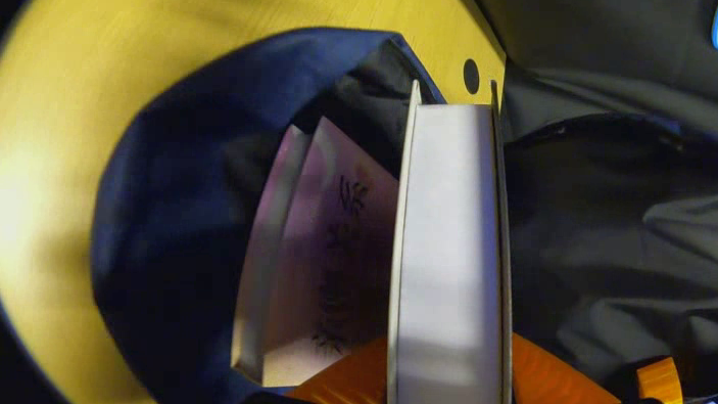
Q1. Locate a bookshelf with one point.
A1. I don't see a bookshelf.

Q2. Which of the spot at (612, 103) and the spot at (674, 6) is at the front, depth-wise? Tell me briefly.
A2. It's the spot at (674, 6).

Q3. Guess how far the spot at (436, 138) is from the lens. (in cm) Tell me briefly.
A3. 12.6 cm, roughly.

